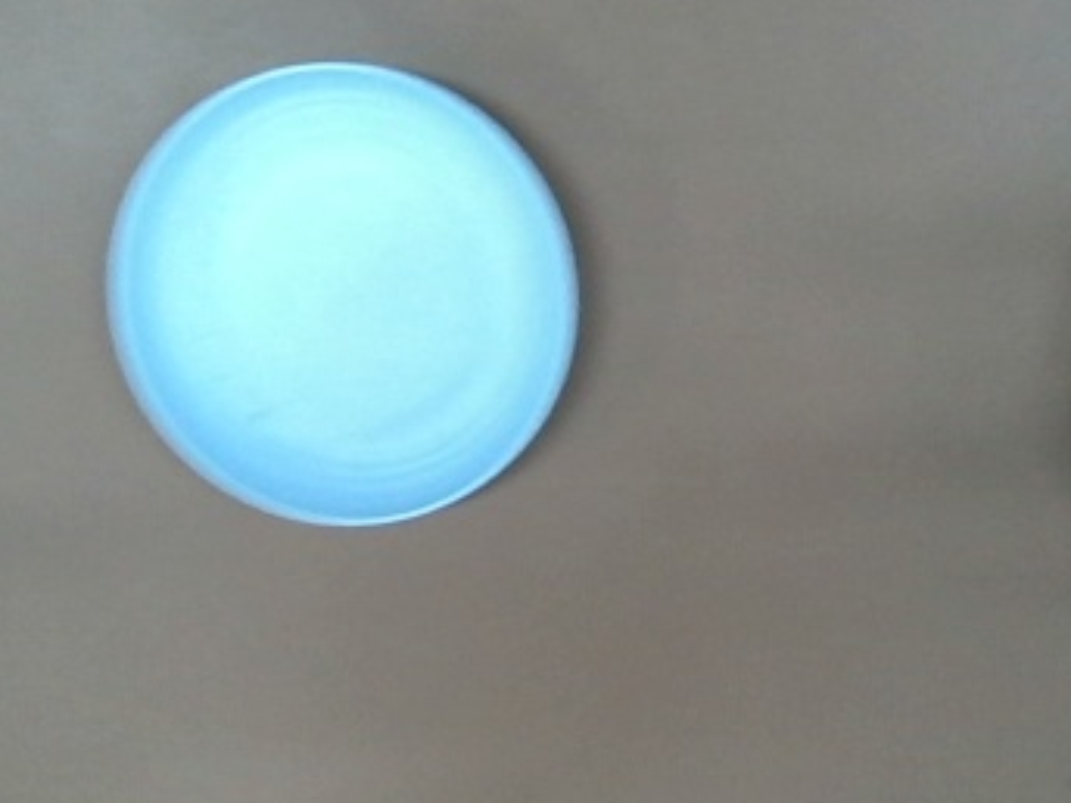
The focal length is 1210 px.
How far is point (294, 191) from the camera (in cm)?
52.4
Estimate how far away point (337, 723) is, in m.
0.596
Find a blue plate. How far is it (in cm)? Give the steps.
Location: (344, 262)
Edge pixels: (110, 294), (577, 294)
Size in the image = 577 - 110 = 467 px
True size: about 20.2 cm
Depth = focal length * true size / size in the image = 1210 * 20.2 / 467 = 52.3 cm
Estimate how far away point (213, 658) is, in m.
0.590
